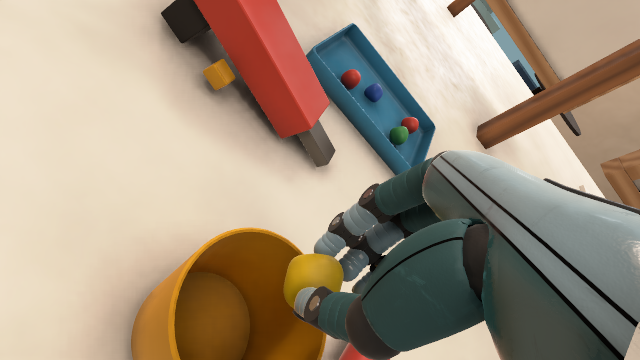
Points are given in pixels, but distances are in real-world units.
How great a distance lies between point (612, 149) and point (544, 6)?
4.558 m

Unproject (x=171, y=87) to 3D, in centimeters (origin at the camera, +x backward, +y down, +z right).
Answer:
(-28.3, -8.0, -12.8)

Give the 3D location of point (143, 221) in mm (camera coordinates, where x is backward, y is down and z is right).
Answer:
(-224, 28, -121)

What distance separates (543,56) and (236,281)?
3.343 feet

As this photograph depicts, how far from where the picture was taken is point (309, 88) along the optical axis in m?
0.322

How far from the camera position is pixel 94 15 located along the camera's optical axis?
265 mm

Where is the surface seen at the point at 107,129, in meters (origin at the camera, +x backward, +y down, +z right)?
(-0.234, -0.036, -0.152)

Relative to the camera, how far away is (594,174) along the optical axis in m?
4.397

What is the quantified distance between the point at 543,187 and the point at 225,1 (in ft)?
0.882

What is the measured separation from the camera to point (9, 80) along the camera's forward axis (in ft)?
0.682

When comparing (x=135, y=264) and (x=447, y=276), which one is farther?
(x=135, y=264)

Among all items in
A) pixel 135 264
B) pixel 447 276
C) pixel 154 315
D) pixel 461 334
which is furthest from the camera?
pixel 461 334

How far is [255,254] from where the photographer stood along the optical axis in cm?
20.3

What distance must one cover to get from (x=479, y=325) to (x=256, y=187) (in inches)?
14.21

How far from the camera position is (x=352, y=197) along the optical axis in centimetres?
38.0

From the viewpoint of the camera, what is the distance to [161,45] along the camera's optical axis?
0.967 ft

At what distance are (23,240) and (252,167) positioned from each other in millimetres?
165

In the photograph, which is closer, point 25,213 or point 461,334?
point 25,213

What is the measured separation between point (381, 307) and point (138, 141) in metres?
0.229

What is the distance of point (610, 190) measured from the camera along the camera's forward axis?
174.27 inches

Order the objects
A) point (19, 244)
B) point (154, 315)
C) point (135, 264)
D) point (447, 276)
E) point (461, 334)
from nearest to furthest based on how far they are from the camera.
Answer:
point (447, 276) → point (154, 315) → point (19, 244) → point (135, 264) → point (461, 334)

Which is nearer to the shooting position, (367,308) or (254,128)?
(367,308)

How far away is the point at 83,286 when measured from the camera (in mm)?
189
